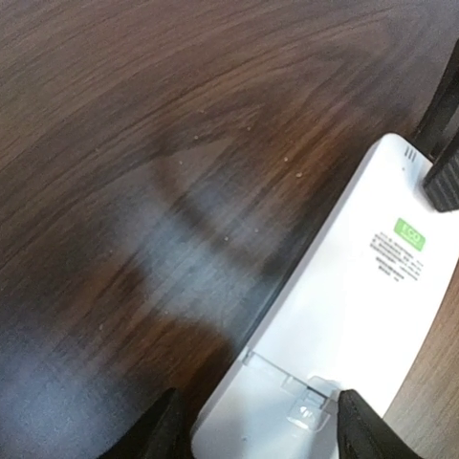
Per the wrist feed, pointing the jaws at the small green sticker needs a move up.
To center on the small green sticker, the arm must translate right.
In the gripper's forward direction, the gap from the tips to the small green sticker measures 39 mm.
